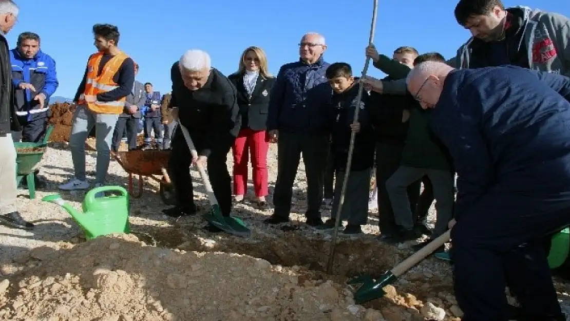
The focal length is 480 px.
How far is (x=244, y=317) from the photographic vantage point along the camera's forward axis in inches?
108

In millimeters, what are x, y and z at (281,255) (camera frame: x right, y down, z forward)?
(-29, 820, 4176)

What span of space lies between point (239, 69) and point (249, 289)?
333 centimetres

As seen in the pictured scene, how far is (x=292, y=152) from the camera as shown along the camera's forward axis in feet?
16.3

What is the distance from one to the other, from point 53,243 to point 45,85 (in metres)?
2.99

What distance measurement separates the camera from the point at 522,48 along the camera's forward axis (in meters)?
3.36

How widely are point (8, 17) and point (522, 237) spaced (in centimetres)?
424

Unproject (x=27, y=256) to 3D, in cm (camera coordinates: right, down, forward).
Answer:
(-191, 71, 360)

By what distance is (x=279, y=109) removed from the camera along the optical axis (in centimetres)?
509

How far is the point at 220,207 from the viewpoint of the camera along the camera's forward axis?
484 cm

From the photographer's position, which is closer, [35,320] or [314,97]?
[35,320]

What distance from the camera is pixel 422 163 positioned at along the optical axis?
423cm

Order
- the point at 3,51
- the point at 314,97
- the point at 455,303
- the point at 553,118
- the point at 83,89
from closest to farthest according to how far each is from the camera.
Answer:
1. the point at 553,118
2. the point at 455,303
3. the point at 3,51
4. the point at 314,97
5. the point at 83,89

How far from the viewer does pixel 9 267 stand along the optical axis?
3.41 metres

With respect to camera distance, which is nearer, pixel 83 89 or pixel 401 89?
pixel 401 89

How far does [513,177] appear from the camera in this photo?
2.34 metres

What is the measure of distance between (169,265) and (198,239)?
1.34 meters

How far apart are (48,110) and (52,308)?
14.8ft

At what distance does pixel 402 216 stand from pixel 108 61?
3861mm

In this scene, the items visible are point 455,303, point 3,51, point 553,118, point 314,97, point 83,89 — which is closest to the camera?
point 553,118

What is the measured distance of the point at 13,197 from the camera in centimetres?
436

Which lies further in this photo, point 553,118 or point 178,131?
point 178,131

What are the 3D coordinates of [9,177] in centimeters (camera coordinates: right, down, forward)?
(-240, 15, 421)
